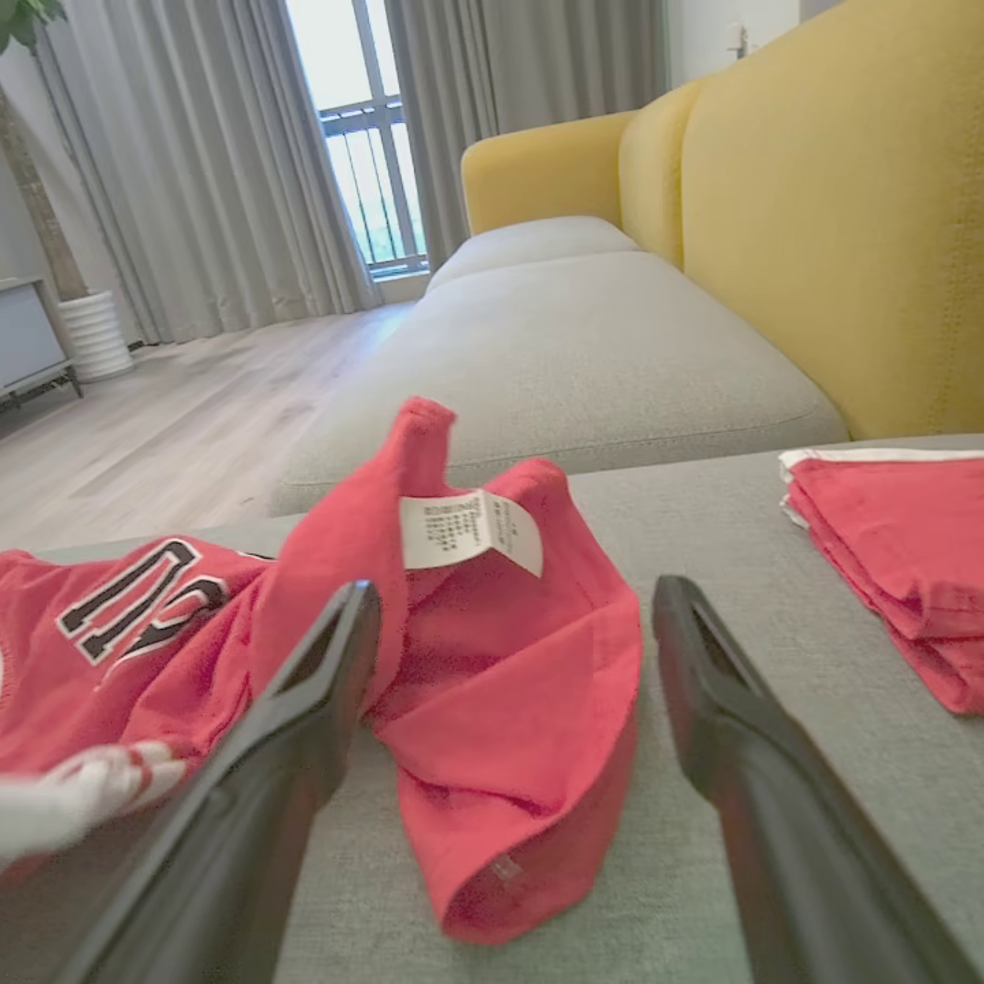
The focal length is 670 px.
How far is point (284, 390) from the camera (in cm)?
234.9
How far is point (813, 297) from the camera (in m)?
0.70
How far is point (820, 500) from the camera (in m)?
0.31
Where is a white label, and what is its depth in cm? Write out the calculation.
Position in the image: (466, 524)
Endpoints: (469, 558), (473, 493)
Size in the image = √((473 - 469)² + (558 - 493)²) = 65 px
Physical size ≈ 2.4 cm
Depth = focal length × physical size / size in the image = 670 × 2.4 / 65 = 24.7 cm
